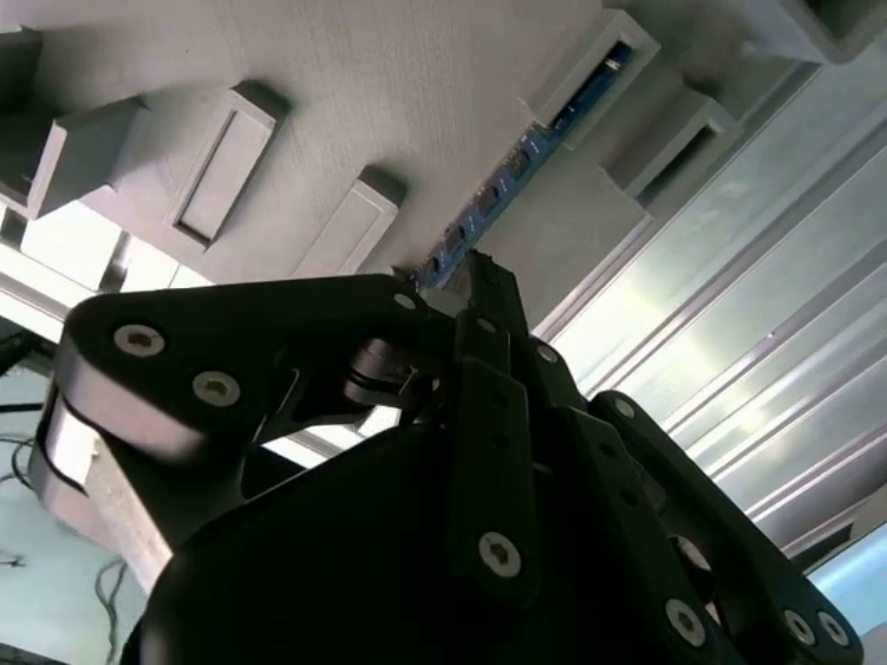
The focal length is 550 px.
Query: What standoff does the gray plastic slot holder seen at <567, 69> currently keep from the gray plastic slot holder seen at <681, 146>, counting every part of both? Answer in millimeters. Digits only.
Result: 19
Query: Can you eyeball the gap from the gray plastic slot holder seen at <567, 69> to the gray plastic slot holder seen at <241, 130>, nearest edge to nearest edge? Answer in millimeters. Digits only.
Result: 75
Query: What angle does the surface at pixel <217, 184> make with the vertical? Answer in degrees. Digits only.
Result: 88
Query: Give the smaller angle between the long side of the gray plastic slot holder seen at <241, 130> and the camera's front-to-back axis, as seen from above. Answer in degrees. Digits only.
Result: 35
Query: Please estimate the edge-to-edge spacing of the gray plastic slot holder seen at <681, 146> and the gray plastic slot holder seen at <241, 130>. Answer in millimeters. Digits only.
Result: 105
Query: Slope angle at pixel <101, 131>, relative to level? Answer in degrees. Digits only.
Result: 88
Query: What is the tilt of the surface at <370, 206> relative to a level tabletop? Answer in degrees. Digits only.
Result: 10
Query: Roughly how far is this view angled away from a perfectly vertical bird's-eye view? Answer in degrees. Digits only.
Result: 32
